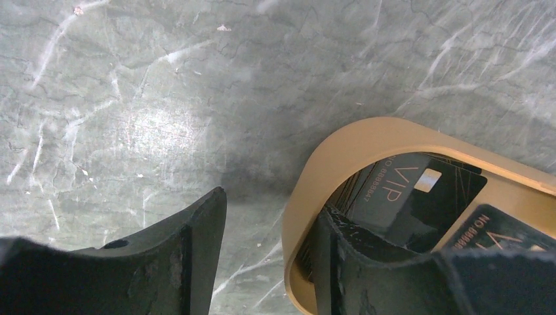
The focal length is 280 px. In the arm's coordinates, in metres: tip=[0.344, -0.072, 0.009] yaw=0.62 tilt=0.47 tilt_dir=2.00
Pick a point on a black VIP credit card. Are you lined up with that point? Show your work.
Black VIP credit card: pixel (491, 230)
Going straight down, the gripper lands at: (265, 187)
Error right in the picture ≈ 0.093 m
Error up in the picture ≈ 0.004 m
Picture right, in the arm's axes = (cos(yaw), sin(yaw)) = (cos(0.62), sin(0.62)) = (0.814, 0.581)
Picture up, in the arm's axes = (-sin(yaw), cos(yaw)) = (-0.581, 0.814)
Move = error right × picture right + error up × picture up = 0.093 × (0.814, 0.581) + 0.004 × (-0.581, 0.814) = (0.073, 0.057) m
New position = tip + move = (0.344, -0.072) + (0.073, 0.057) = (0.417, -0.015) m
Length of the move = √(0.073² + 0.057²) = 0.093 m
Lined up (within 0.02 m)? 0.093 ≥ 0.02, so no
